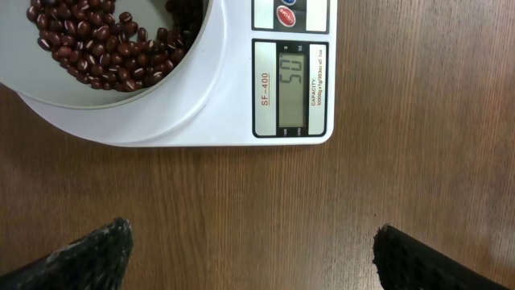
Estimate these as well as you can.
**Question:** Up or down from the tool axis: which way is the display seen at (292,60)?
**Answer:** Up.

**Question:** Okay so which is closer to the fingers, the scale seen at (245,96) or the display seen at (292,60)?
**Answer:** The scale.

